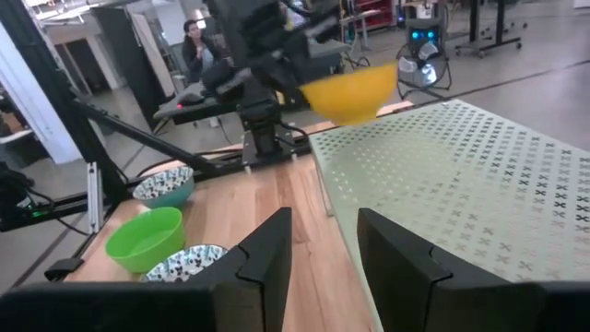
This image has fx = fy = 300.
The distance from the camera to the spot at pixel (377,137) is 36 cm.
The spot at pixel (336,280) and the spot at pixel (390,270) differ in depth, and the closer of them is the spot at pixel (390,270).
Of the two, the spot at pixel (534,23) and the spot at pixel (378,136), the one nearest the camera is the spot at pixel (378,136).
